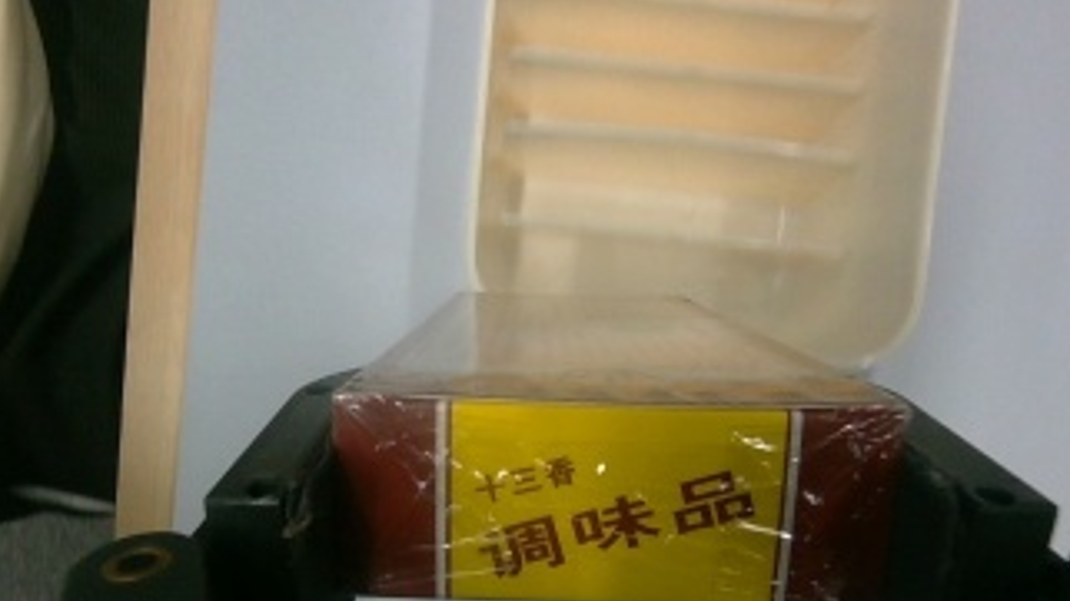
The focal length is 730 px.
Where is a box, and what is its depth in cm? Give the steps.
Location: (603, 453)
Edges: (332, 444), (897, 456)
Size in the image = sqrt((897 - 332)^2 + (456 - 444)^2) = 565 px
Physical size ≈ 5.4 cm
Depth = focal length * physical size / size in the image = 730 * 5.4 / 565 = 7.0 cm
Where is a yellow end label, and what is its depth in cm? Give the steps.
Location: (613, 499)
Edges: (447, 499), (782, 509)
Size in the image = sqrt((782 - 447)^2 + (509 - 499)^2) = 335 px
Physical size ≈ 3.2 cm
Depth = focal length * physical size / size in the image = 730 * 3.2 / 335 = 7.0 cm
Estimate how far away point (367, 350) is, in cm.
31.2
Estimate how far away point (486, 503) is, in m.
0.067
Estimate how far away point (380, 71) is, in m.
0.303
